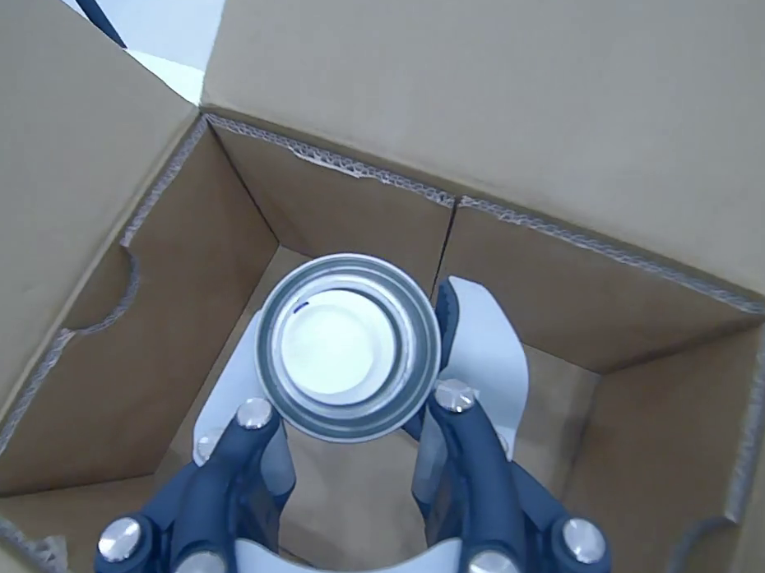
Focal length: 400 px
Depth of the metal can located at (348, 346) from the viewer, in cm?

about 9.2 centimeters

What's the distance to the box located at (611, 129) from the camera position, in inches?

about 6.3 inches

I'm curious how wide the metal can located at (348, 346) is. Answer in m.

about 0.043 meters

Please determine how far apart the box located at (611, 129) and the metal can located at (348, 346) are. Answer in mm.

about 152 millimeters

